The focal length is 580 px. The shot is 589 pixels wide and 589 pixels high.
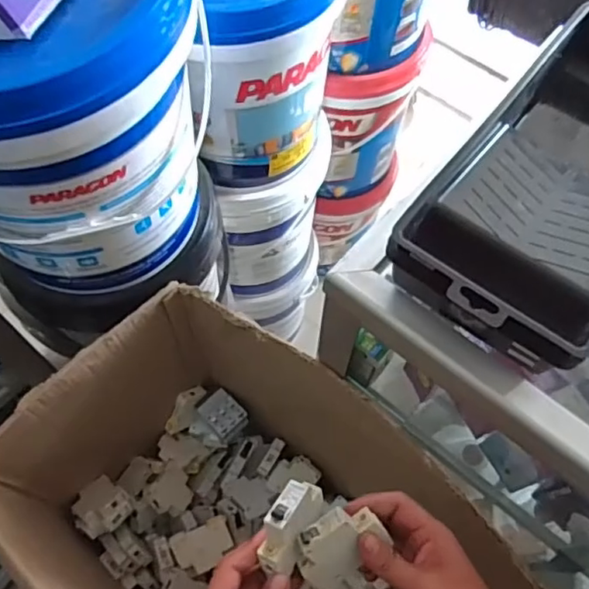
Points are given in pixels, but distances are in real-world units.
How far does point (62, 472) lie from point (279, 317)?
2.151 feet

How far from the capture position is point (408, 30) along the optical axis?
3.534 ft

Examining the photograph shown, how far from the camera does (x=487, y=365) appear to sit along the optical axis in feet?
1.471

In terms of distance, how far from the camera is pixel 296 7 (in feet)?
2.404

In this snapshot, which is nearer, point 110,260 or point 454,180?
point 454,180

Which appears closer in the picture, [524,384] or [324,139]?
[524,384]

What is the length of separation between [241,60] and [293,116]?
0.139 meters

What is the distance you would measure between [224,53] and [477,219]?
44.1 cm

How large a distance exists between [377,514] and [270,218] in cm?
61.4

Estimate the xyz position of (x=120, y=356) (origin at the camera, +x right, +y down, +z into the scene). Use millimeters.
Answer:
(-209, 76, 687)

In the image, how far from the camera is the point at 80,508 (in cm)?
82.3

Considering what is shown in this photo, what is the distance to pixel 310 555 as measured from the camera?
1.506ft

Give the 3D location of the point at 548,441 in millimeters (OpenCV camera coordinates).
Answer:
(189, 111, 431)

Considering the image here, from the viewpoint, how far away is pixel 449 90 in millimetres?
2072

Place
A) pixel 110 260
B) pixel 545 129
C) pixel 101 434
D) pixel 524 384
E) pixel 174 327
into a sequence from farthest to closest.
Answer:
pixel 101 434, pixel 174 327, pixel 110 260, pixel 545 129, pixel 524 384

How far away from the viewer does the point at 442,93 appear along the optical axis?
2.091 metres

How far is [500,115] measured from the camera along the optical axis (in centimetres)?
49.1

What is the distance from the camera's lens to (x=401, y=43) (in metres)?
1.107

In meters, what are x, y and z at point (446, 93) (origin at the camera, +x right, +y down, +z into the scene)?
(0.523, -0.690, 2.083)

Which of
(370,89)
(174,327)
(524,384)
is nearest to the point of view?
(524,384)

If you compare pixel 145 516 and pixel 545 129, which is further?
pixel 145 516

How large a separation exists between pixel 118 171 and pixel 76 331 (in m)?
0.294

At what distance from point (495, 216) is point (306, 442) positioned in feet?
1.941
